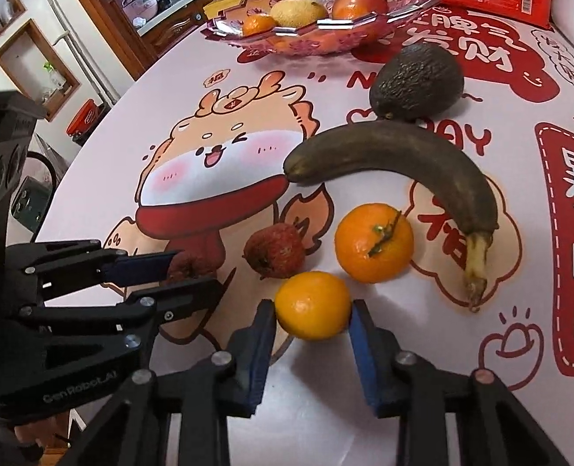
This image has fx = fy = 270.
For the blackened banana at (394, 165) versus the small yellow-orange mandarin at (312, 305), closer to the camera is the small yellow-orange mandarin.
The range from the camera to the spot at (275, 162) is 195 mm.
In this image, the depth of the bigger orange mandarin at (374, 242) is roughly 113 mm.
